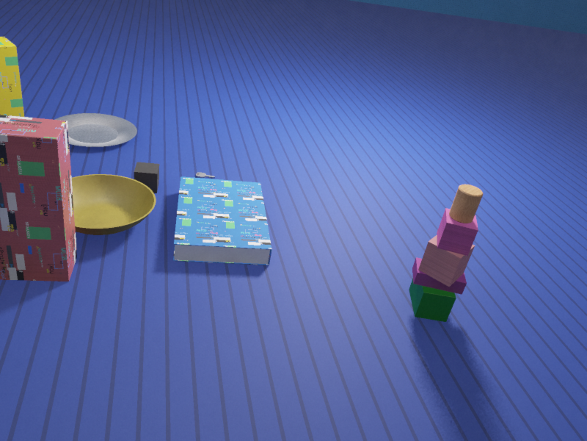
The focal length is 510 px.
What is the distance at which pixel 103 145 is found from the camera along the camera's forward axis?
1063 mm

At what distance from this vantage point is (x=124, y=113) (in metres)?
1.260

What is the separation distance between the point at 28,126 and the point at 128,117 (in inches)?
24.91

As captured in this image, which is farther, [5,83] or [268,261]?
[5,83]

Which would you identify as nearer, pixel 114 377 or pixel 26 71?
pixel 114 377

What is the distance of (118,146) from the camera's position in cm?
110.3

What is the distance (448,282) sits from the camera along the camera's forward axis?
0.735m

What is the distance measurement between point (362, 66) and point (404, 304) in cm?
145.3

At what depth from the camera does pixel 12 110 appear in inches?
37.66

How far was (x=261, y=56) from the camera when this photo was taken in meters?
1.922

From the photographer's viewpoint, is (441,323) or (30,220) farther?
(441,323)

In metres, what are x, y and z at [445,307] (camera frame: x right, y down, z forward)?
(0.225, 0.129, 0.764)

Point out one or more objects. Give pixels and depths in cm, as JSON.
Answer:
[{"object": "cylinder", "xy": [465, 203], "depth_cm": 69.1}, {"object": "cube", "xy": [456, 234], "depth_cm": 70.7}, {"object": "plate", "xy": [97, 129], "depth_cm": 114.8}]

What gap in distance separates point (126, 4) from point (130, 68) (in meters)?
0.965

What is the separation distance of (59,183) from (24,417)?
27.2 cm

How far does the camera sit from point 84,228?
2.519 feet

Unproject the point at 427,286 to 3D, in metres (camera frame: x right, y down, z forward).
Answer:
(0.199, 0.097, 0.764)

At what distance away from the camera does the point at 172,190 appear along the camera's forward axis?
981mm
